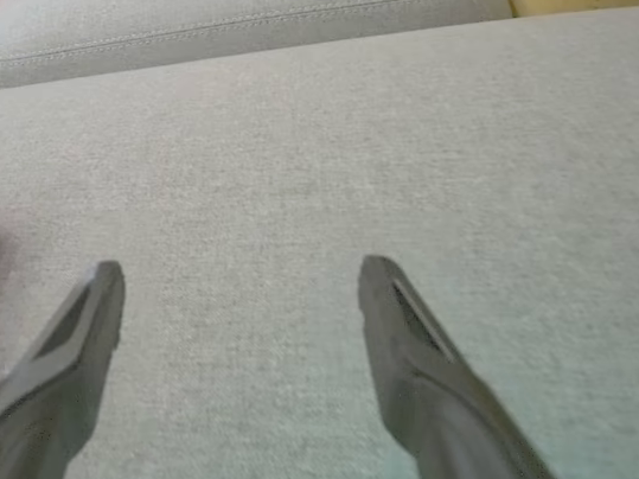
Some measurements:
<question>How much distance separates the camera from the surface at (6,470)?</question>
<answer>64 mm</answer>
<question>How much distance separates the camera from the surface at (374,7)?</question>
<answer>524 mm</answer>
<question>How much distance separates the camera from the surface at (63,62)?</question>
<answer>536 mm</answer>
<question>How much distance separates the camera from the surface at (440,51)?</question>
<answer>326 mm</answer>
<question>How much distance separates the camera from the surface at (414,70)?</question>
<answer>307 mm</answer>
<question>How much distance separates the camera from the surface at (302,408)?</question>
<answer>160 mm</answer>
